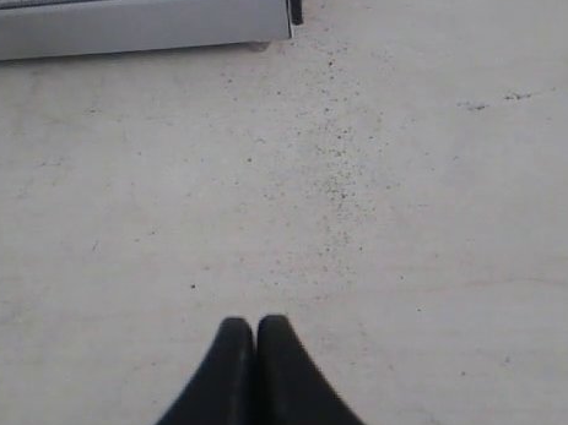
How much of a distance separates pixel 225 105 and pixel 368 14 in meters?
0.071

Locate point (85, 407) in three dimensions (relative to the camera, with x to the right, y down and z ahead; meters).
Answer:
(-0.069, 0.067, 0.208)

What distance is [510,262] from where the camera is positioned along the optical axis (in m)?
0.213

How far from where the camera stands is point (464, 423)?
197mm

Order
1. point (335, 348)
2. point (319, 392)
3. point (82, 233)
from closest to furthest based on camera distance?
point (319, 392) < point (335, 348) < point (82, 233)

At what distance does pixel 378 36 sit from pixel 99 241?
0.450ft

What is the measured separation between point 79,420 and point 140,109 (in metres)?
0.120

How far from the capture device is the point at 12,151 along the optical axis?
0.243m

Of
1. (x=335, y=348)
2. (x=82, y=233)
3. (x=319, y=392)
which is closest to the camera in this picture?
(x=319, y=392)

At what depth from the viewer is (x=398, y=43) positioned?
244 mm

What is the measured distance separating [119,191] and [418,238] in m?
0.114

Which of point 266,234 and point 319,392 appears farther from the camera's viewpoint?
point 266,234

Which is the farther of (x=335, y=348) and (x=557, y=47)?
(x=557, y=47)

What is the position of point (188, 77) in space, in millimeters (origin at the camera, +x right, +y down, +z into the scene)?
(-40, -56, 247)

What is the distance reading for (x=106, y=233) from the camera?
0.228 metres

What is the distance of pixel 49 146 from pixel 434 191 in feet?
0.501

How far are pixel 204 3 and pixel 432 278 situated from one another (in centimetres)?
12.9

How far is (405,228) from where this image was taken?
21.9cm

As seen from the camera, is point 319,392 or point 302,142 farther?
point 302,142

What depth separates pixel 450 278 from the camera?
0.697ft

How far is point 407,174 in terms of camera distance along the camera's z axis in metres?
0.226

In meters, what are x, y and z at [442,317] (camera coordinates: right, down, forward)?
(0.053, 0.036, 0.208)

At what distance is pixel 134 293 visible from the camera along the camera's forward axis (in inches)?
8.66
